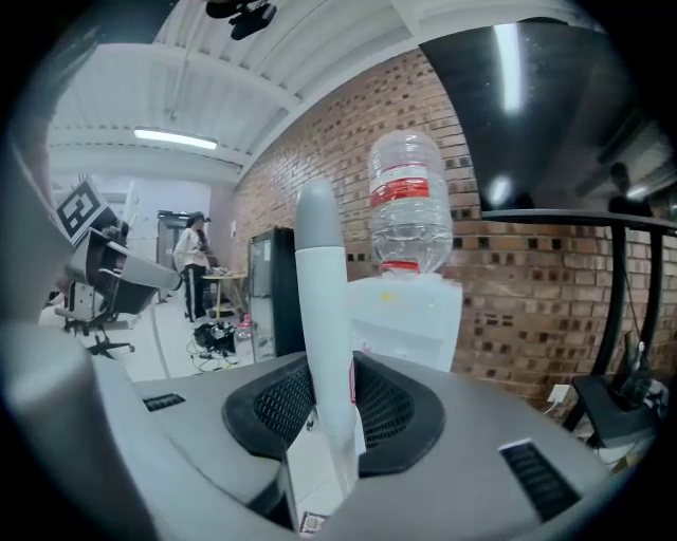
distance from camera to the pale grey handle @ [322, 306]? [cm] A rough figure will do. ~8 centimeters
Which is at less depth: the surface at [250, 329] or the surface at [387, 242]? the surface at [387, 242]
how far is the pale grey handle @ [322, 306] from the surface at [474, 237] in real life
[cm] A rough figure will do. ~78 centimeters
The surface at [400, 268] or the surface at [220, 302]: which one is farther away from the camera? the surface at [220, 302]
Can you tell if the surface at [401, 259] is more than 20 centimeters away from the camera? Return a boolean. true
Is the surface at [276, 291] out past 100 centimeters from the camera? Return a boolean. false
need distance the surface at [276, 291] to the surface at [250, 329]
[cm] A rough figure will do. ~51 centimeters
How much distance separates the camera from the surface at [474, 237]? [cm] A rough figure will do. ~56 centimeters
